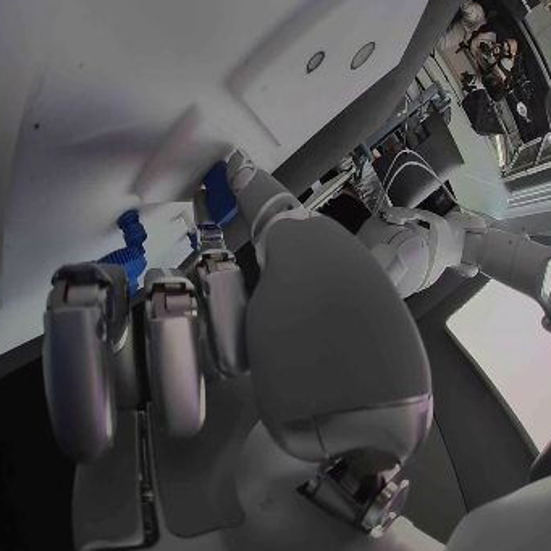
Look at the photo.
[request] At what distance from the camera does pixel (296, 79) appear, in mm? Roughly is fine.
[reply] 101 mm
[request] Is it pixel (149, 260) or pixel (425, 131) that's farther from the camera?
[reply] Pixel (425, 131)
[request] What's the z-distance of pixel (317, 54) from the camera, in mm? Roughly is fine.
[reply] 90 mm
[request] What is the distance between the camera and pixel (165, 100), in mm? Roughly is fine.
[reply] 66 mm
